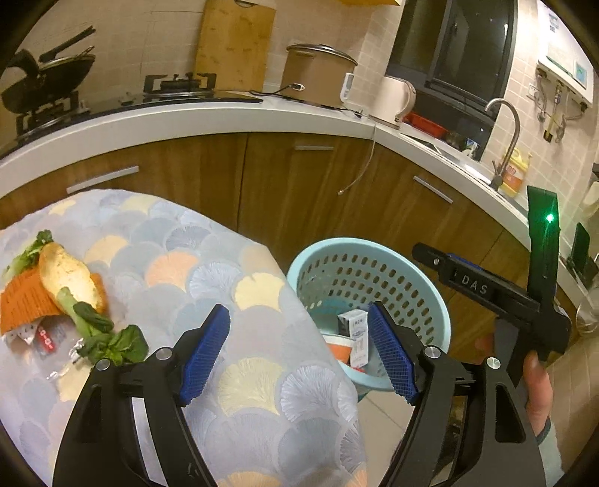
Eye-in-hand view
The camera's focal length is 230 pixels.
**Question:** Is the point at (x=338, y=444) or the point at (x=379, y=172) the nearer one? Answer in a sentence.
**Answer:** For the point at (x=338, y=444) versus the point at (x=379, y=172), closer to the camera is the point at (x=338, y=444).

**Question:** Please tell me whether the point at (x=201, y=87) or the point at (x=171, y=226) is farther from the camera. Answer in a sentence.
**Answer:** Of the point at (x=201, y=87) and the point at (x=171, y=226), the more remote from the camera is the point at (x=201, y=87).

**Question:** Estimate the distance from the camera to the point at (x=341, y=139). Measure in centimeters. Answer in a sentence.
**Answer:** From the look of it, the point at (x=341, y=139) is 61 centimeters from the camera.

**Question:** In this picture, how far from the camera is the point at (x=258, y=300)? Measure in centimeters. Answer in a sentence.
**Answer:** In camera coordinates, the point at (x=258, y=300) has a depth of 21 centimeters.

**Question:** Less than 100 centimeters between the lens and the point at (x=225, y=78)?
**Answer:** yep

**Question:** Give an estimate of the distance between the point at (x=341, y=139) and the point at (x=379, y=172). Measure in centimeters. Answer in a sentence.
**Answer:** The distance of the point at (x=341, y=139) from the point at (x=379, y=172) is about 18 centimeters.

